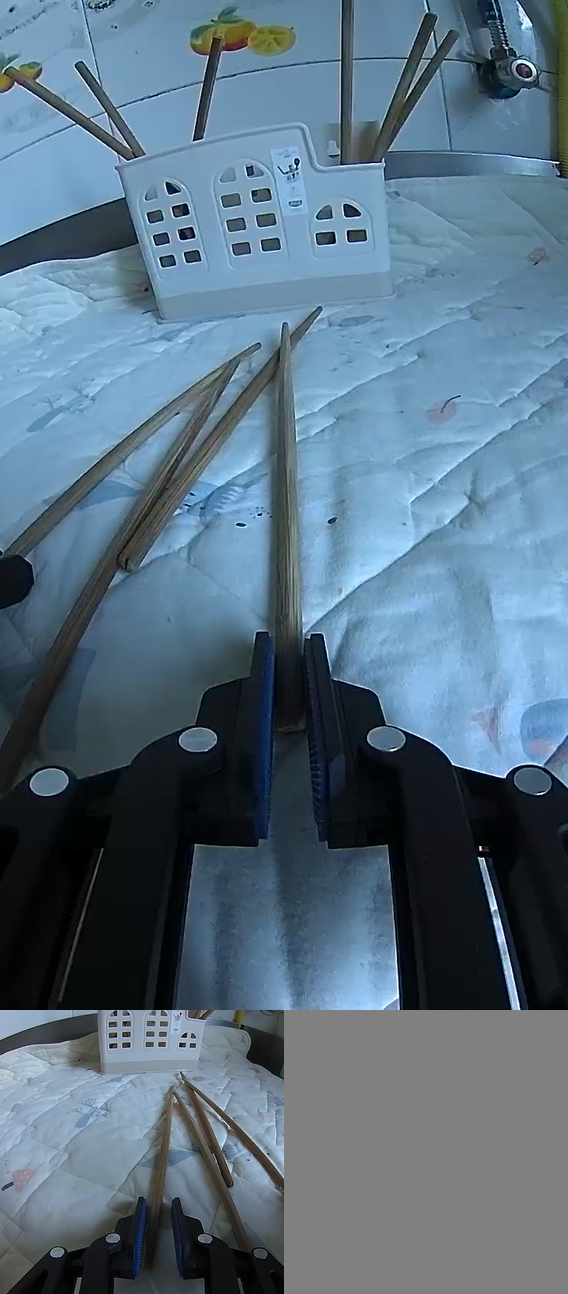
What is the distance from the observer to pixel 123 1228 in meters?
0.09

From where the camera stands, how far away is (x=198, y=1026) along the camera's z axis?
266 mm

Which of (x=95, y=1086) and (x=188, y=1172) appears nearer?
(x=188, y=1172)

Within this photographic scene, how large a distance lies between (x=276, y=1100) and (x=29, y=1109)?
0.41 m

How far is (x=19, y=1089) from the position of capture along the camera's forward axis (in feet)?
0.94

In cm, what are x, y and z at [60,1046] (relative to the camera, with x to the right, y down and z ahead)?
(-17.5, -21.9, 30.8)

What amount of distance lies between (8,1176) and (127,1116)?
0.476ft

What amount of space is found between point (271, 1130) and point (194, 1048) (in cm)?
21.2

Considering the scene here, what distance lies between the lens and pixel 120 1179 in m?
0.14

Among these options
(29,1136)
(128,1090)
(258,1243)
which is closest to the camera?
(258,1243)

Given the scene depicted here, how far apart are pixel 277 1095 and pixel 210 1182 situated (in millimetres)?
274

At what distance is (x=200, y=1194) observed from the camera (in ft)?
0.43

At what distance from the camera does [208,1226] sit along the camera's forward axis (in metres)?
0.11

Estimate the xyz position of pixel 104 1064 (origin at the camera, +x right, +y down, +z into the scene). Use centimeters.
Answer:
(-6.9, -15.4, 29.4)

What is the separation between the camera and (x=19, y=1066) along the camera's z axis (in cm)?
31.3

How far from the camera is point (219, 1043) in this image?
16.04 inches

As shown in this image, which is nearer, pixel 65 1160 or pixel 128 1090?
pixel 65 1160

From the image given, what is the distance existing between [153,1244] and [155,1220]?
0.02 metres

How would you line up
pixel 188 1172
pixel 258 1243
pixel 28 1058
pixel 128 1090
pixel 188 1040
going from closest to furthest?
1. pixel 258 1243
2. pixel 188 1172
3. pixel 128 1090
4. pixel 188 1040
5. pixel 28 1058

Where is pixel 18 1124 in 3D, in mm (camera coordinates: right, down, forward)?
(-166, -37, 202)

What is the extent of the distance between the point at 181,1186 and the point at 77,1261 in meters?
0.10

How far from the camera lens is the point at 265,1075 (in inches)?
13.99

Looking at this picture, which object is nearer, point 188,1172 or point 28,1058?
point 188,1172
